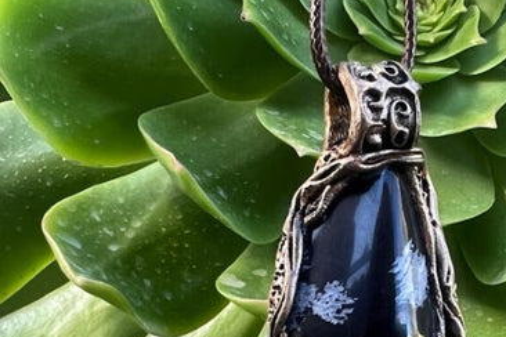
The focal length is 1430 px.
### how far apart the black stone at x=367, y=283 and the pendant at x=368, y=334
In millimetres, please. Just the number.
7

